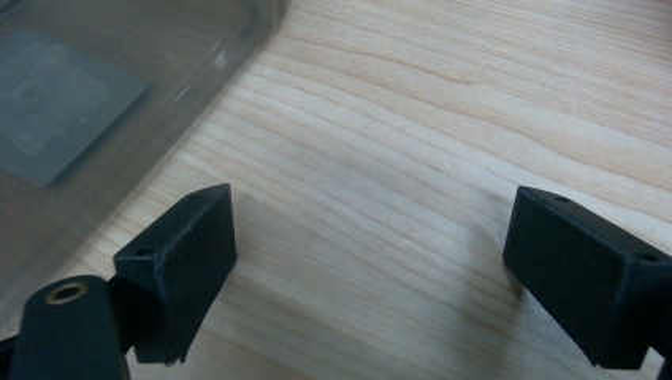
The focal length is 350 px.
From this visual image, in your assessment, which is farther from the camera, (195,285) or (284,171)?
(284,171)

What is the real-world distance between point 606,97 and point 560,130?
2.7 cm

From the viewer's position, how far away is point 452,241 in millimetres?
103

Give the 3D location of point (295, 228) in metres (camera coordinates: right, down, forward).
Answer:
(-0.012, 0.012, 0.105)

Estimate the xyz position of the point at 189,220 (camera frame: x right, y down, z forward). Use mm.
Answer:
(-29, 6, 69)

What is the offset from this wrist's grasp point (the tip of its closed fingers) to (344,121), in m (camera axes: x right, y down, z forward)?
(-0.006, -0.031, 0.012)

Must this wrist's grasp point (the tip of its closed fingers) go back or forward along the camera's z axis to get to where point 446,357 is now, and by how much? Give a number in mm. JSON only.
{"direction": "back", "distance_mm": 24}

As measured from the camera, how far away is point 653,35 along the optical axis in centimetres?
14.5

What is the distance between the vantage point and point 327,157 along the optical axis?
117mm

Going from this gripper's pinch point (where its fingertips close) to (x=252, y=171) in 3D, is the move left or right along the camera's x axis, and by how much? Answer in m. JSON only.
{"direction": "left", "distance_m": 0.036}

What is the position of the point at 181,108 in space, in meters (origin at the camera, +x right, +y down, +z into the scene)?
(-0.057, -0.030, 0.127)

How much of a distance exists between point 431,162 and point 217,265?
0.075 m

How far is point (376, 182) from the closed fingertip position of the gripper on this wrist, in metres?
0.010

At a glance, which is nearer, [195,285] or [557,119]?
[195,285]

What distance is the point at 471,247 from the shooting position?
0.102 meters

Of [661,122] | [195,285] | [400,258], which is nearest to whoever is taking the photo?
[195,285]

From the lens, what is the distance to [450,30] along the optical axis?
0.147 m

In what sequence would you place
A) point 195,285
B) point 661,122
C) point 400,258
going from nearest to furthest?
point 195,285 → point 400,258 → point 661,122

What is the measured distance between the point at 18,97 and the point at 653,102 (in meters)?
0.237

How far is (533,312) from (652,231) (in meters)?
0.048

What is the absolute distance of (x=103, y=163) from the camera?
0.116m

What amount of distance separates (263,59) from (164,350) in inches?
4.43

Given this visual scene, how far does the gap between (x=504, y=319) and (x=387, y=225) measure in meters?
0.040

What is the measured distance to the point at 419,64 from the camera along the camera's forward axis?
13.8 cm

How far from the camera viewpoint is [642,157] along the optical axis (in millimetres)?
117

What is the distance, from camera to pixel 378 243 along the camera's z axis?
0.337 feet

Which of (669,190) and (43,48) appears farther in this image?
(43,48)
